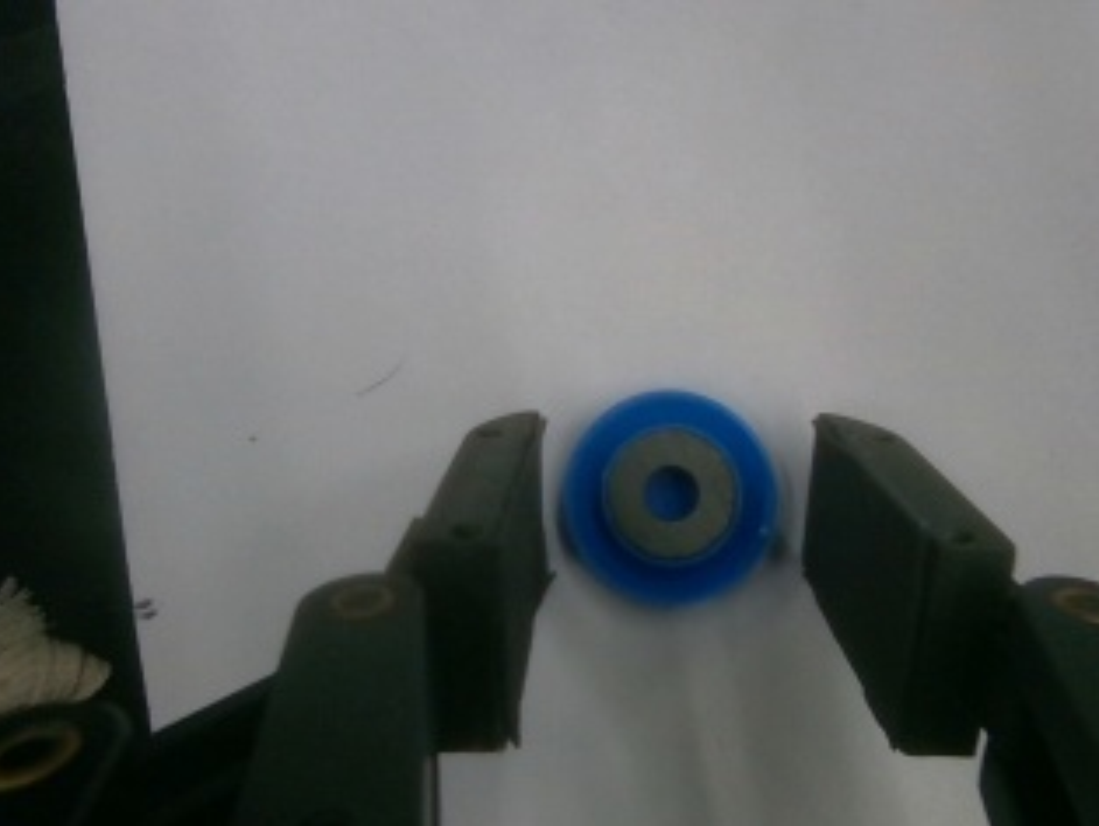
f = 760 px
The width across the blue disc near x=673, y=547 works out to 1.1 in.
